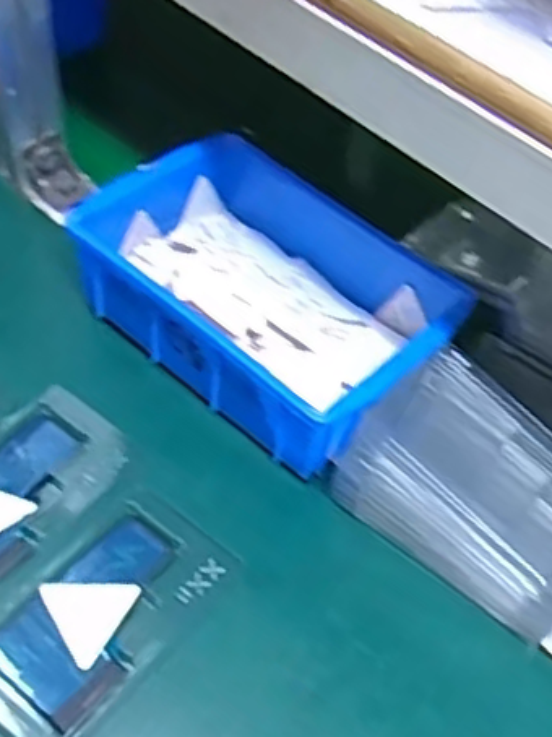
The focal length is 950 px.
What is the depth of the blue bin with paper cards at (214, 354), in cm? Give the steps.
Endpoints: (115, 178), (385, 393)
True span ~ 19.8 cm
Apparent span = sqrt((385 - 115)**2 + (393 - 178)**2) = 345 px
Depth = focal length * true span / apparent span = 950 * 19.8 / 345 = 54.5 cm
